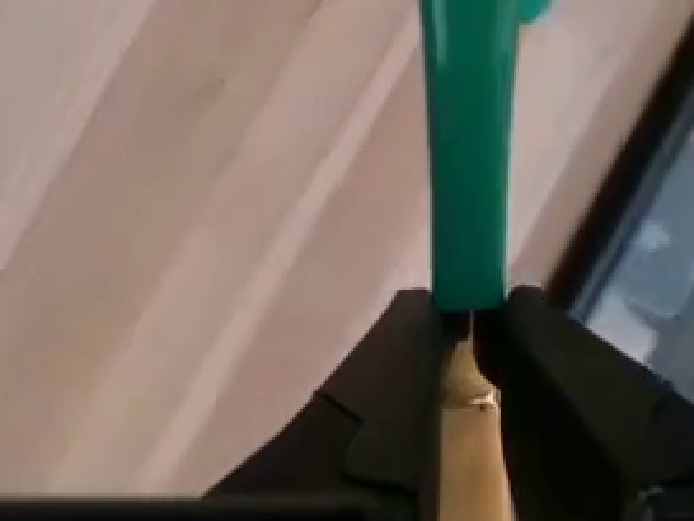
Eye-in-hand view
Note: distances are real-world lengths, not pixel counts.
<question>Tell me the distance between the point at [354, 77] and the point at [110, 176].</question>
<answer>0.093 metres</answer>
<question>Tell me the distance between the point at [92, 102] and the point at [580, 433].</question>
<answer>0.202 metres</answer>
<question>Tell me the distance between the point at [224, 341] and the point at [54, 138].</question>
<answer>0.099 metres</answer>
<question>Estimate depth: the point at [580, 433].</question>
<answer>0.070 metres</answer>
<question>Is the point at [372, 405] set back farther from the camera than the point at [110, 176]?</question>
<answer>Nope</answer>
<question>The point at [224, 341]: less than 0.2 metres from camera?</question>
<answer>Nope</answer>
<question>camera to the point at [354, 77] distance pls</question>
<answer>0.290 metres</answer>
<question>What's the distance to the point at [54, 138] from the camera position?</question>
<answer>0.236 metres</answer>
